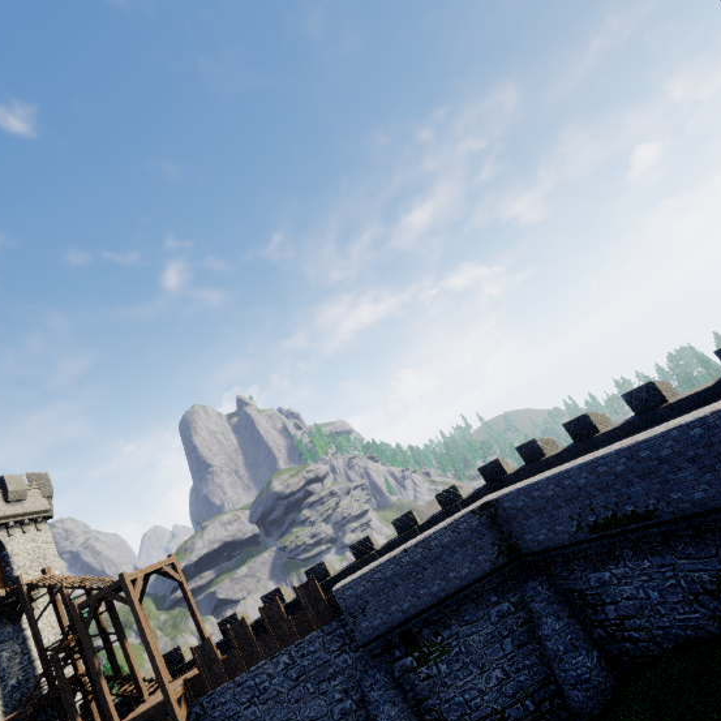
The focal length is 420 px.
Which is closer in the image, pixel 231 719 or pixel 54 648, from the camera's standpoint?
pixel 231 719

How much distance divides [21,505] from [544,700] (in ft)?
108

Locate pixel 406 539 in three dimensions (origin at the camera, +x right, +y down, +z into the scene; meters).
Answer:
(2.54, 9.92, 22.75)

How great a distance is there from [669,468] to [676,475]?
247mm

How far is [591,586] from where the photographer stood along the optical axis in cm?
1628

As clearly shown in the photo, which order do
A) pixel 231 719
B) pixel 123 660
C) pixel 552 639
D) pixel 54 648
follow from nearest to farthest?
pixel 552 639
pixel 231 719
pixel 54 648
pixel 123 660

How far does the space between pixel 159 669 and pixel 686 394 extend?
25.6 m

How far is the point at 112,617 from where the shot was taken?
21.8 meters

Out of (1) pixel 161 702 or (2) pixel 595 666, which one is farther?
(1) pixel 161 702

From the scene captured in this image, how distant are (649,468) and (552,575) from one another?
6.85 metres

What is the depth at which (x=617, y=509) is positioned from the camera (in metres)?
14.5

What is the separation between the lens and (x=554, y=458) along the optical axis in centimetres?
1998

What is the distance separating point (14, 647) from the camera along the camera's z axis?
23.3 metres

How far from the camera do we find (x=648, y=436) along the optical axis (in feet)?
43.7

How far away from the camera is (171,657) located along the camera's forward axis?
77.9ft

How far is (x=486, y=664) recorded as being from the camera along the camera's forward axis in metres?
17.7

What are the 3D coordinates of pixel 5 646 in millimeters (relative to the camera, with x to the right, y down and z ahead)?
(-20009, 16160, 23001)

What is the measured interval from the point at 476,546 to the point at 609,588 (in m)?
5.12

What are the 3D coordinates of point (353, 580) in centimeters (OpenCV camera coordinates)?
(-29, 1023, 1897)

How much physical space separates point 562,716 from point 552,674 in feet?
5.12

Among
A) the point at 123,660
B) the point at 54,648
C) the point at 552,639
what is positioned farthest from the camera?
the point at 123,660

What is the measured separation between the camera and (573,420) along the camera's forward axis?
19.3m

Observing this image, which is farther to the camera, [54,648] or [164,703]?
[54,648]
